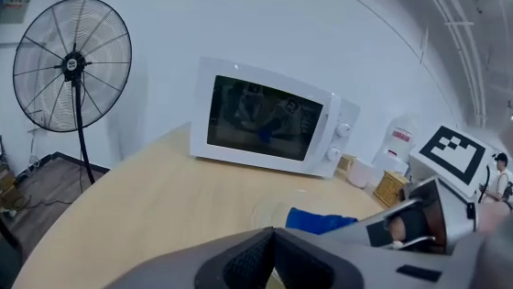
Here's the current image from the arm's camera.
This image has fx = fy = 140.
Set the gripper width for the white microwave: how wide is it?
23.7 cm
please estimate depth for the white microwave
32.5 cm
